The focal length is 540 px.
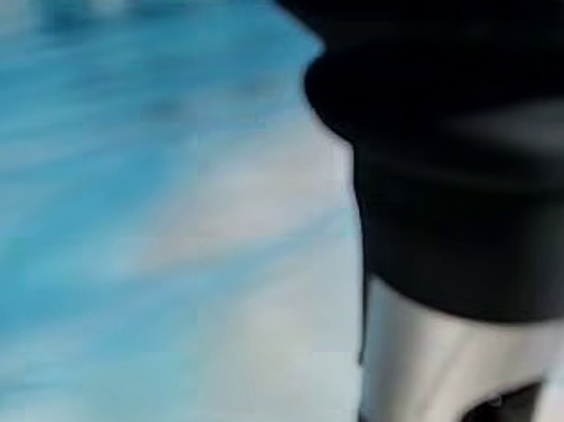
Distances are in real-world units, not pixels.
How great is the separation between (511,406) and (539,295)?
0.066 feet

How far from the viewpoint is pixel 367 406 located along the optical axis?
0.080 m

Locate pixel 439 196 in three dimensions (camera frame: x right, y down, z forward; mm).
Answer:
(15, -1, 53)

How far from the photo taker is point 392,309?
2.57 inches

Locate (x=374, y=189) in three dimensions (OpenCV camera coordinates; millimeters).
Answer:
(9, -2, 57)

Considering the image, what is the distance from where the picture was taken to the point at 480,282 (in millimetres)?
57

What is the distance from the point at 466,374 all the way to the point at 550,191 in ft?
0.088

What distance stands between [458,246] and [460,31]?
0.020 m

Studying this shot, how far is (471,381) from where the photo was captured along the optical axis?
6.7 centimetres

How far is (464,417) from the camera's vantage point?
0.234 ft

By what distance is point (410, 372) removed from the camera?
0.069 m

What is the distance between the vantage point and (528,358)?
6.3cm

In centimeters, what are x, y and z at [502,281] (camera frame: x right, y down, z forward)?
(2.1, 0.7, 5.7)

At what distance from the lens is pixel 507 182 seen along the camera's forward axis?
0.049 metres

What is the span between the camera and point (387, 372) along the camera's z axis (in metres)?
0.072
